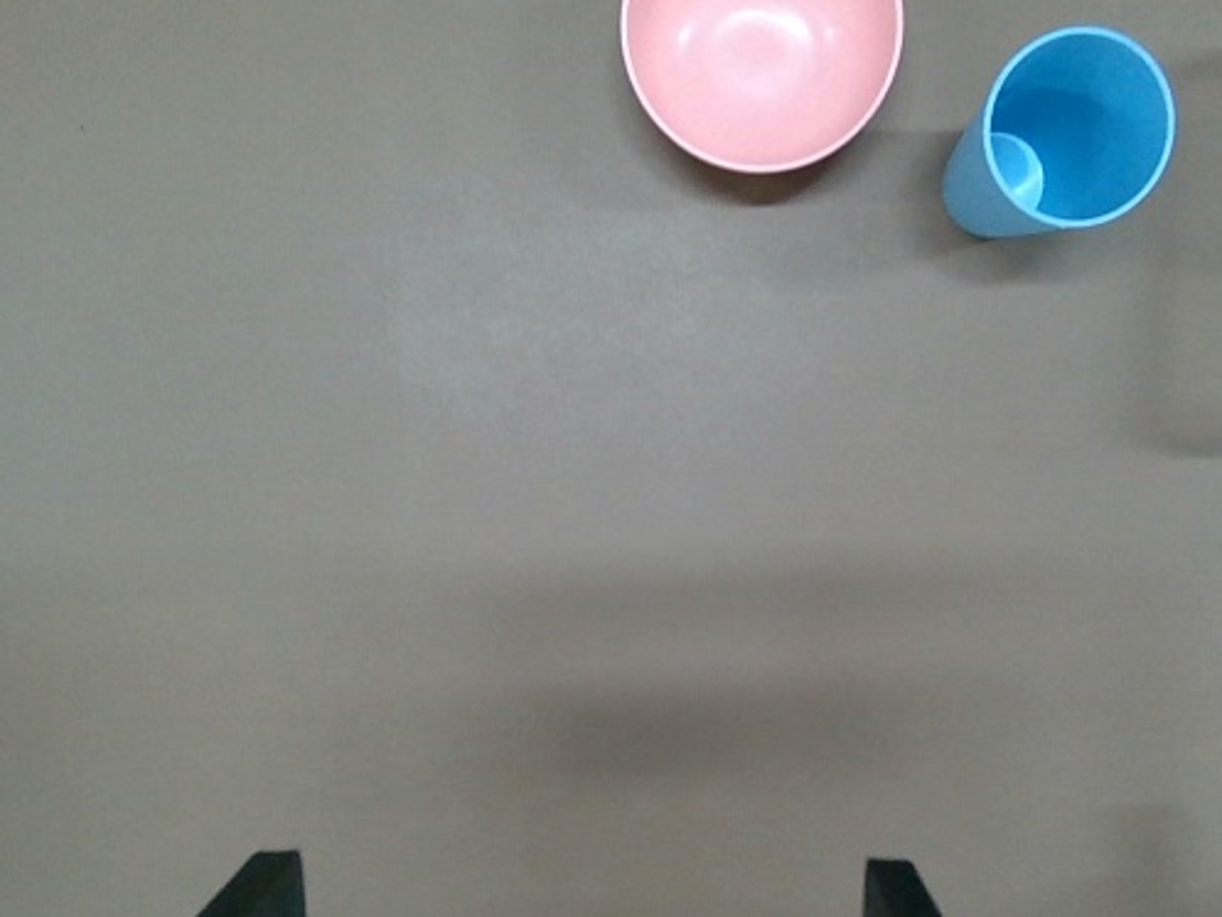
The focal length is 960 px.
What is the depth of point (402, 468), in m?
0.533
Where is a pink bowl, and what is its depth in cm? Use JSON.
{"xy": [760, 43], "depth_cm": 49.4}
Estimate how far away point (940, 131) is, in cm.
51.2
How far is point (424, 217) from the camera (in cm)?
51.6
